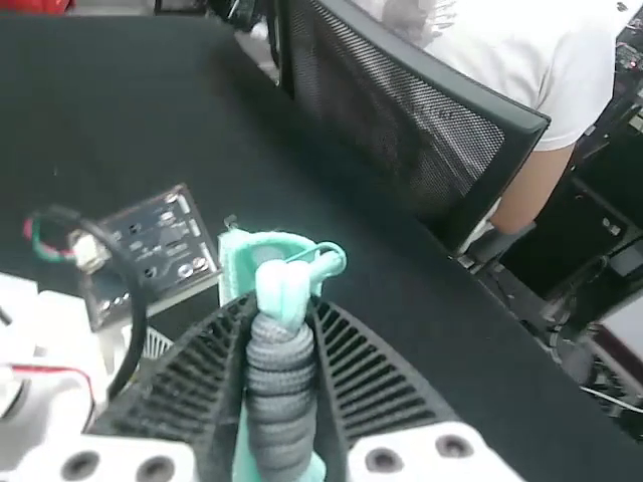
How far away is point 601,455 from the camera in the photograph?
403 mm

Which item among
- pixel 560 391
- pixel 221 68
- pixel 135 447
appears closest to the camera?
pixel 135 447

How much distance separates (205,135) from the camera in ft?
1.665

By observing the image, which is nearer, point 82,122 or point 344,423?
point 344,423

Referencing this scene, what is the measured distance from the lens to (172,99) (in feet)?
1.736

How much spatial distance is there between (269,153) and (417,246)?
198mm

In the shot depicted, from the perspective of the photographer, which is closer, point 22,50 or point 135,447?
point 135,447

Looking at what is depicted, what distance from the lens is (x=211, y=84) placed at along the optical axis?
0.576m

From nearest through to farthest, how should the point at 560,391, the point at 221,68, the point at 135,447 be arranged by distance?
1. the point at 135,447
2. the point at 560,391
3. the point at 221,68

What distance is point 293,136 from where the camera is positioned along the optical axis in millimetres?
560

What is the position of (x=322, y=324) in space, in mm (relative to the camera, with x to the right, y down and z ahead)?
(2, 22, 112)

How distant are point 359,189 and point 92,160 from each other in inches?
11.03

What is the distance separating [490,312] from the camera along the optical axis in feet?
1.551

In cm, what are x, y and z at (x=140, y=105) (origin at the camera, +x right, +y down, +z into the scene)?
(-19.3, -14.1, 50.4)

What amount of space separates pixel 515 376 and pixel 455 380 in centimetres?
7.0

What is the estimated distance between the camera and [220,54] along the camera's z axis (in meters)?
0.632

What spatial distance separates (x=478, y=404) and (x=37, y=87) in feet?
1.718

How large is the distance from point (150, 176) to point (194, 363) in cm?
37.6

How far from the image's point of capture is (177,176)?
451 mm

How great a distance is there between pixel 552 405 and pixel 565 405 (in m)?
0.016

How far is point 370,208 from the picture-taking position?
0.517 m

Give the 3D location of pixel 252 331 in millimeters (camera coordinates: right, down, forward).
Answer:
(-16, 24, 112)

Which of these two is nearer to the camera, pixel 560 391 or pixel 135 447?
pixel 135 447
